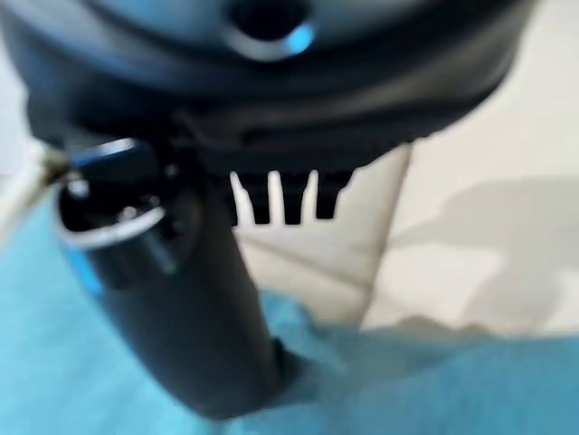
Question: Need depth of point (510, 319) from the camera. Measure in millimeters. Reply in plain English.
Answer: The distance from the camera to point (510, 319) is 166 mm.

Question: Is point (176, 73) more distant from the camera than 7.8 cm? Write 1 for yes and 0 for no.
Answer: 0

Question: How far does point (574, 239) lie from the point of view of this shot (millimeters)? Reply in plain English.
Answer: Point (574, 239) has a depth from the camera of 172 mm.

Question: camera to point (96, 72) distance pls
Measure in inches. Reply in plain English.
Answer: Point (96, 72) lies at roughly 1.8 in from the camera.

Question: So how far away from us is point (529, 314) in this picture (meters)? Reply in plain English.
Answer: Point (529, 314) lies at roughly 0.164 m from the camera.

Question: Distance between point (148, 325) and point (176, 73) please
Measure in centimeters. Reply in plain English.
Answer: The distance of point (148, 325) from point (176, 73) is about 5.7 cm.

